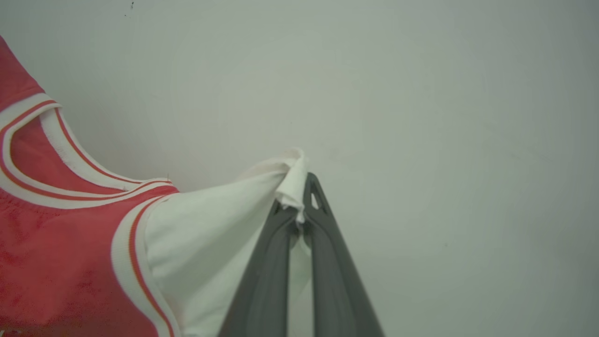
Query: How far does the camera sit from the point at [397, 149]? A rough figure will do. Don't use digits.
Result: Three hundred nineteen millimetres
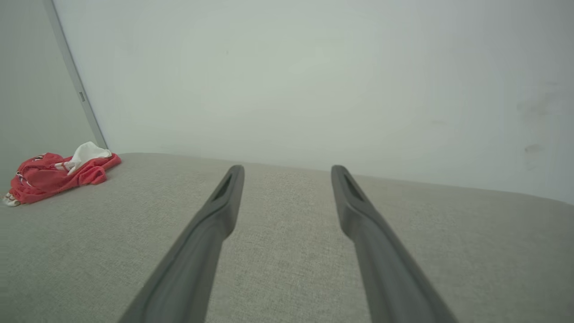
Query: How far does the camera sit from the point at [341, 87]? A rough figure will do. Don't use digits.
Result: Five hundred sixty-one millimetres
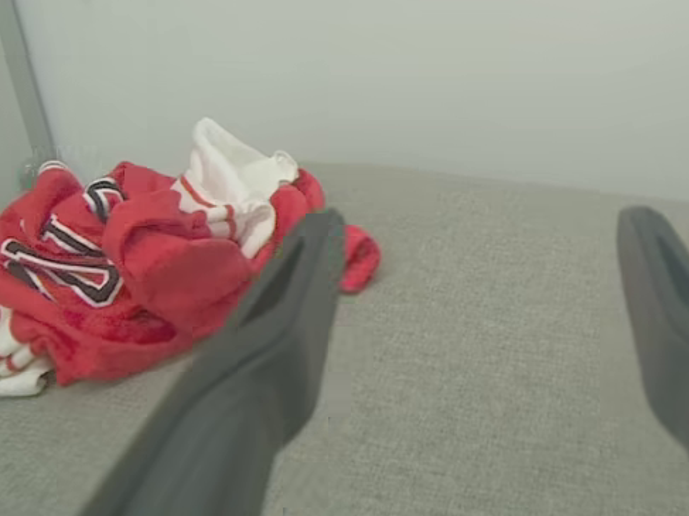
Query: How far does the camera sit from the point at [181, 321]? A rough figure will do. Don't use digits.
Result: Three hundred forty-three millimetres
